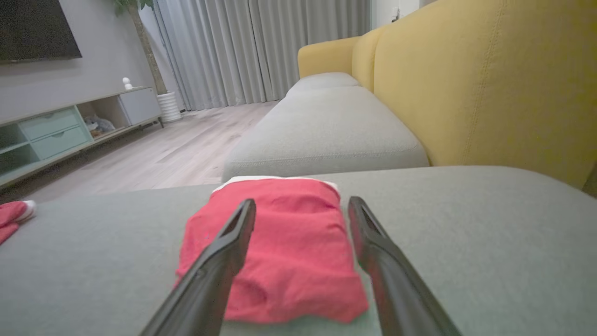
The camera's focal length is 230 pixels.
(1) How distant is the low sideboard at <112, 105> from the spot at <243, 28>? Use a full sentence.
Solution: A straight line from the spot at <243, 28> to the low sideboard at <112, 105> would be 198cm long.
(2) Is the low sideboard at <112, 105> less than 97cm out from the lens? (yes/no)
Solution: no
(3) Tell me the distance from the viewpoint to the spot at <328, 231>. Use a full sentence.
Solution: The distance between the camera and the spot at <328, 231> comes out to 20cm.
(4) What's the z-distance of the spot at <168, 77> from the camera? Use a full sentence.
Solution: In camera coordinates, the spot at <168, 77> has a depth of 344cm.
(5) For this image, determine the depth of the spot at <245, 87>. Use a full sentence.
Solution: The scene depth at the spot at <245, 87> is 353cm.
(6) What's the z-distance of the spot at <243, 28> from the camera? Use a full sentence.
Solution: The z-distance from the camera to the spot at <243, 28> is 316cm.
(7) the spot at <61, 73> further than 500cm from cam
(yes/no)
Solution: no
